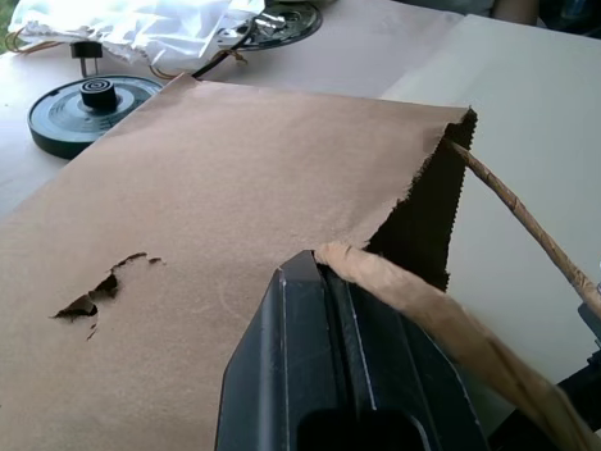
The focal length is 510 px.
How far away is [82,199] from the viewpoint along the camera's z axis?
16.9 centimetres

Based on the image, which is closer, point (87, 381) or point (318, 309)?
point (318, 309)

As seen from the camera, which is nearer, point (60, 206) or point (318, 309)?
point (318, 309)

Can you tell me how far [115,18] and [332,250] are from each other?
538 mm

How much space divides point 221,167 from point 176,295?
2.34 inches

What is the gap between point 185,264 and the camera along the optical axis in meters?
0.131

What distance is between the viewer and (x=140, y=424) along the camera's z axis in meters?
0.097

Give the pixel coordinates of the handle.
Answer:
[459, 344]

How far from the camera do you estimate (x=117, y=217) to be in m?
0.156

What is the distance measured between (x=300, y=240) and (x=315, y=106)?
0.261ft

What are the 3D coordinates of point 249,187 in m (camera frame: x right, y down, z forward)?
(-0.016, -0.011, 0.155)

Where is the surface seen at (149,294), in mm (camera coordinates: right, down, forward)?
(-38, 17, 125)

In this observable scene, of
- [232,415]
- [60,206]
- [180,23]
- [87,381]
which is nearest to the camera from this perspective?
[232,415]

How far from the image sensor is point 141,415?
0.324ft

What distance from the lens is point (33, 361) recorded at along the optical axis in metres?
0.116

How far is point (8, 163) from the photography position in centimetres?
40.2

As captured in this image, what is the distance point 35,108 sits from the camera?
439 millimetres

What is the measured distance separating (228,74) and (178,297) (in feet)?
1.465
